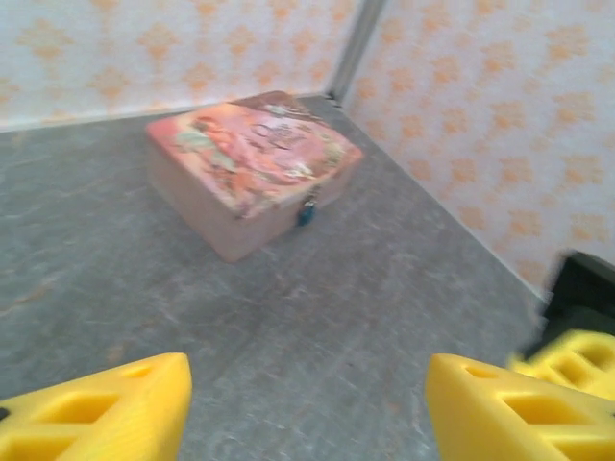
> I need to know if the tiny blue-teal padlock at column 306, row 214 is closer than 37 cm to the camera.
nope
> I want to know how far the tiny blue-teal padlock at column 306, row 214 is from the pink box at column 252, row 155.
10.4 cm
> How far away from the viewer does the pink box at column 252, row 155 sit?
46.6 cm
